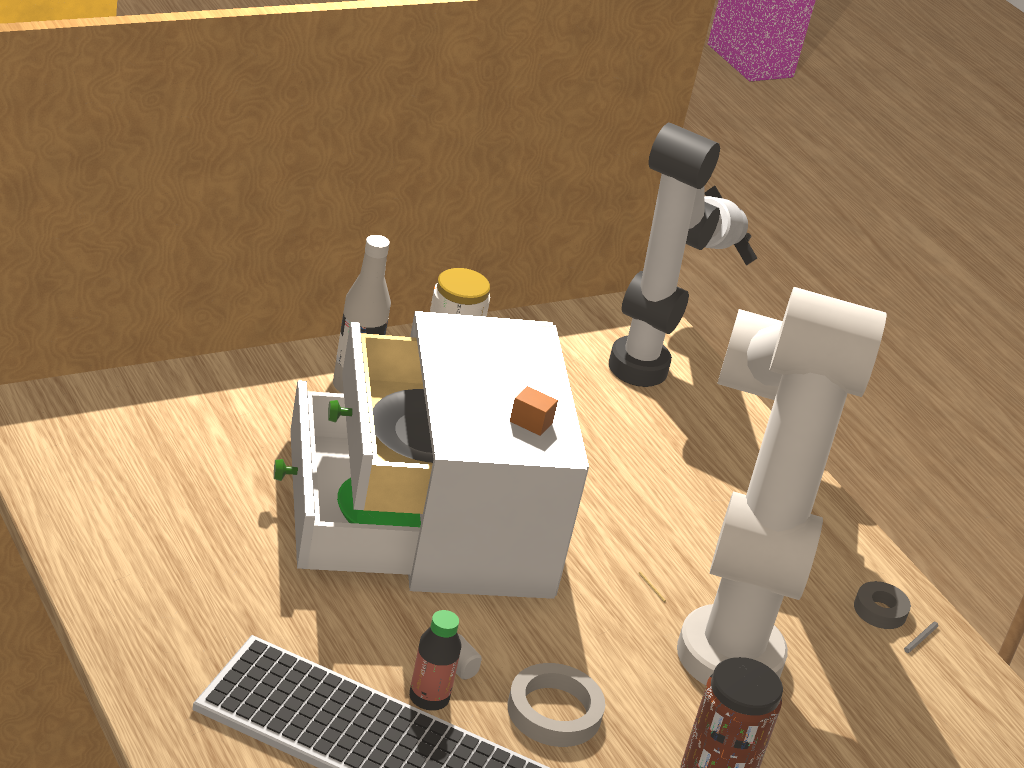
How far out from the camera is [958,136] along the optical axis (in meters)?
5.782

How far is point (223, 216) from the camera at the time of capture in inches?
105.50

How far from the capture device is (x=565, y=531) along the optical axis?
2.401 meters

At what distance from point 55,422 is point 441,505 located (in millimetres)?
550

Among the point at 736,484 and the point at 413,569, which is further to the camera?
the point at 736,484

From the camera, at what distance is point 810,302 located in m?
2.236

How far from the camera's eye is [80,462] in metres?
2.514

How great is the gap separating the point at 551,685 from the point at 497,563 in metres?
0.170

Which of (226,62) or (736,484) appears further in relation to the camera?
(736,484)

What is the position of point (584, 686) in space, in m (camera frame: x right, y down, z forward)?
(0.083, 0.346, 2.314)

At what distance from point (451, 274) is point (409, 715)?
0.743 metres

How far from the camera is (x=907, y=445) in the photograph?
447.8 cm

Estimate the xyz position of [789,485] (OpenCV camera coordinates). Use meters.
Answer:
(0.312, 0.114, 2.270)

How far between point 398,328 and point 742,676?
897 mm

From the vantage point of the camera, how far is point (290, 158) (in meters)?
2.675

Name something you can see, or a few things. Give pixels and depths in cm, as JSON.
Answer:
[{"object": "jar", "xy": [735, 716], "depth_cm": 215.7}]

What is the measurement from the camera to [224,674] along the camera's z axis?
2.242 meters

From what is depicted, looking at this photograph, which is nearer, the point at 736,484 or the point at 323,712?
the point at 323,712
